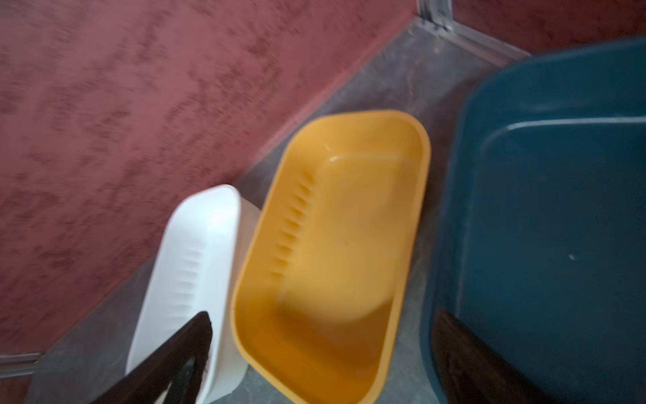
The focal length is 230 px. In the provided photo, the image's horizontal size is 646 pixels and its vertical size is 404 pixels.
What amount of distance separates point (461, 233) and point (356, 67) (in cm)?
30.8

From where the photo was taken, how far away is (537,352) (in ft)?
0.527

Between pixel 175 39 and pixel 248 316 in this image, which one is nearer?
pixel 248 316

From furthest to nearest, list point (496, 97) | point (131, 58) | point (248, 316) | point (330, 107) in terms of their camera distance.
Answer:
point (330, 107) → point (131, 58) → point (248, 316) → point (496, 97)

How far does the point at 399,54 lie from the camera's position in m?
0.330

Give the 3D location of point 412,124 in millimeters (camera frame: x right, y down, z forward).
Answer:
(85, -61, 206)

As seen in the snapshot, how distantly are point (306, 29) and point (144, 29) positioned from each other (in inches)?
7.84

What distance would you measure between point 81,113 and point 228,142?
181mm

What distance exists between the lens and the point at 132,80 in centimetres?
28.6

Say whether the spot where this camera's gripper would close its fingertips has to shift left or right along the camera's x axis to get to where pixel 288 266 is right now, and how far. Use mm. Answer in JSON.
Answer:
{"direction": "left", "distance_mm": 37}

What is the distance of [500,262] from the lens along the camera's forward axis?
0.189m

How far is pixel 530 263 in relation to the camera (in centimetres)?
17.9

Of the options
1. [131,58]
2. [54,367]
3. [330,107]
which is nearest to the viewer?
[131,58]

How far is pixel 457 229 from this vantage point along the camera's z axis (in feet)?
0.658

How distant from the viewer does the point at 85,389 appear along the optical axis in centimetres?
42.6

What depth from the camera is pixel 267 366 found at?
0.195 metres

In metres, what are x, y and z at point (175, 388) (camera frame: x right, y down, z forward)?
(-0.050, 0.063, 0.079)

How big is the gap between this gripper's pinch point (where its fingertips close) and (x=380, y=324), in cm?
14.9

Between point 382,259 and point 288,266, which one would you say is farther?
point 288,266

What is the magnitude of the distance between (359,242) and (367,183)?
68 millimetres

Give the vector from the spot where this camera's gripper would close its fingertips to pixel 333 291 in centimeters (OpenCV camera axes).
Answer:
(1.7, 4.7, 15.4)

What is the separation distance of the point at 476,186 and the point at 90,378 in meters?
0.713

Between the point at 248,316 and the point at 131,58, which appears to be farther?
the point at 131,58

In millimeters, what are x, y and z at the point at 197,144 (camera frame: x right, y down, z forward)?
(-202, -80, 377)

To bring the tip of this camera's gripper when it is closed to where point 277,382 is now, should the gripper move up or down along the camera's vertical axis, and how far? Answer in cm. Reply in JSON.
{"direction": "down", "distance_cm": 9.0}

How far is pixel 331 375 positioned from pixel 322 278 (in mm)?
85

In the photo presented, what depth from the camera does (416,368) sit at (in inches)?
7.61
